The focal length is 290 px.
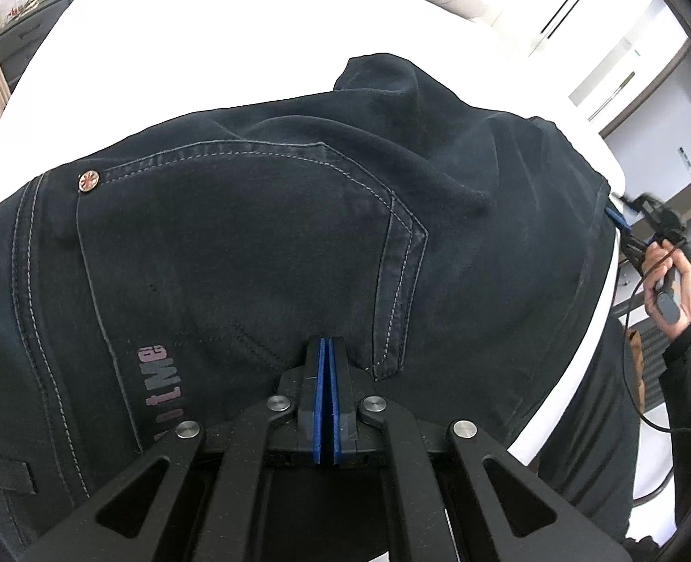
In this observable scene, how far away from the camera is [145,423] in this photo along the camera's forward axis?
3.10 inches

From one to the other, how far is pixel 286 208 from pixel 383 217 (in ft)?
0.154

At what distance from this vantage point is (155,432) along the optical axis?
8.0 centimetres

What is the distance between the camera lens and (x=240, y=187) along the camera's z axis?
10.3 centimetres

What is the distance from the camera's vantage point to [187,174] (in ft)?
0.309

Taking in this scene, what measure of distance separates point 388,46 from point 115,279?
0.405 metres

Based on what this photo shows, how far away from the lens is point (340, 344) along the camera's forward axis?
0.112 meters

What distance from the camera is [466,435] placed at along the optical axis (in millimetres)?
65

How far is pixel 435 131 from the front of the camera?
0.183 m

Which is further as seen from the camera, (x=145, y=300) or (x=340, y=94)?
(x=340, y=94)

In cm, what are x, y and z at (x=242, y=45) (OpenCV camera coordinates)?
(-9.4, -22.7, 19.9)

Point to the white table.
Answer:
(239, 30)

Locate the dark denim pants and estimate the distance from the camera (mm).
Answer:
(257, 251), 107 mm

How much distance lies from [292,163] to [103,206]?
0.080 m

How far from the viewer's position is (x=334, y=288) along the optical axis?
123 mm

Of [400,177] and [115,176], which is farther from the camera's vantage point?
[400,177]

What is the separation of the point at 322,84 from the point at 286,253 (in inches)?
7.00

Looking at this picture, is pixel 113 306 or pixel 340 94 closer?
pixel 113 306

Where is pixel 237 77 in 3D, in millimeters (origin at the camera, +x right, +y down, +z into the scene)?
(-82, -160, 176)
